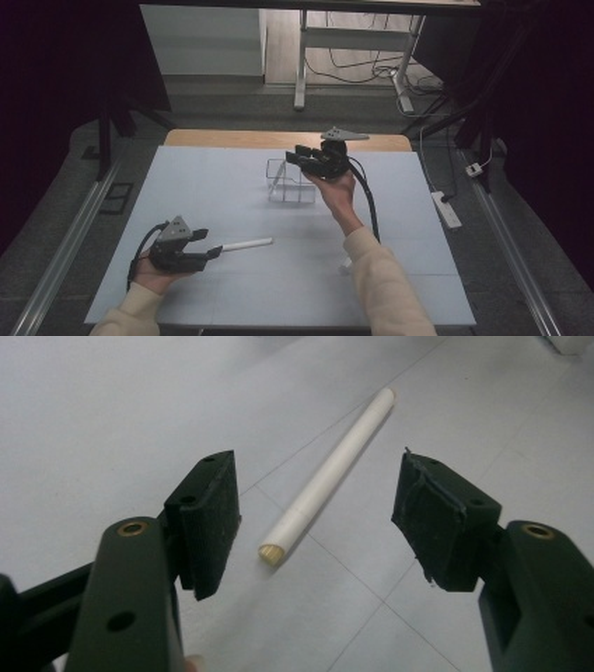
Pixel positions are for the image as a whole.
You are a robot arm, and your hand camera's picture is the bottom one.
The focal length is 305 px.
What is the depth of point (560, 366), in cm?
25.3
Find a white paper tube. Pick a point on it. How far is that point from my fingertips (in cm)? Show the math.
Where the fingertips would meet: pixel (310, 490), depth ≈ 10.8 cm
White paper tube: pixel (330, 477), depth ≈ 17.0 cm
Ahead = object depth - fingertip depth = 17.0 - 10.8 = 6.2 cm
Right of the fingertips ≈ 1.4 cm
Down from the fingertips ≈ -1.1 cm
Distance = √(ahead² + right² + down²) = √(6.2² + 1.4² + (-1.1)²) = 6.5 cm
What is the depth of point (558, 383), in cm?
24.1
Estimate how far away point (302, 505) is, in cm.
15.8
